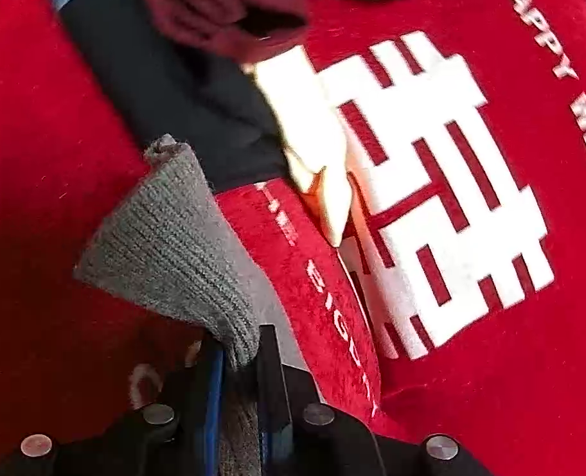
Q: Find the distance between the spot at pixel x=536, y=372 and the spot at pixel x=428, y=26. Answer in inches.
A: 18.3 inches.
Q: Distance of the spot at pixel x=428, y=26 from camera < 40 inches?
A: Yes.
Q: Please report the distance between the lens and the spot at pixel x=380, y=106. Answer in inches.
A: 16.2 inches.
